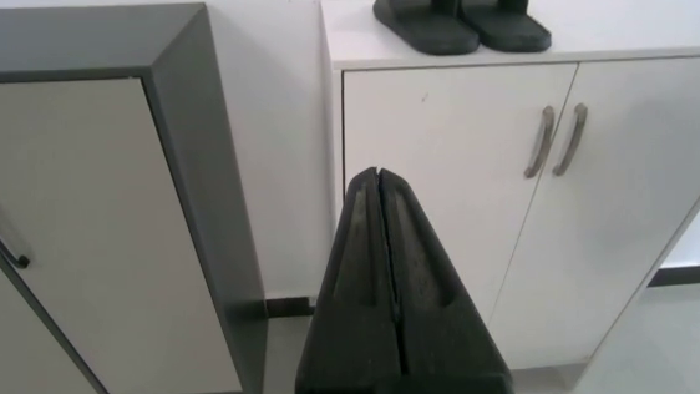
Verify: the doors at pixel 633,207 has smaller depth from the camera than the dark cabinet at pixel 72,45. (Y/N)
N
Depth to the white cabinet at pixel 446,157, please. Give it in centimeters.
The white cabinet at pixel 446,157 sits about 43 cm away.
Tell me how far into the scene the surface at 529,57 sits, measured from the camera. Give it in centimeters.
It's 38 cm away.
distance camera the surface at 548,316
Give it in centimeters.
About 65 cm.
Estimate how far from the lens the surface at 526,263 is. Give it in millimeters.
It's roughly 556 mm from the lens.
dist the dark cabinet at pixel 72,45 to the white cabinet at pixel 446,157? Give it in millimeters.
That's roughly 387 mm.
